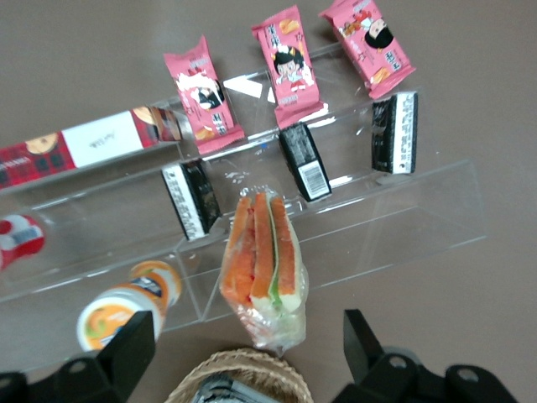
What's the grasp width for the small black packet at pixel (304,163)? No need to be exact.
Roughly 30 millimetres
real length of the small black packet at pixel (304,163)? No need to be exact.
Roughly 71 millimetres
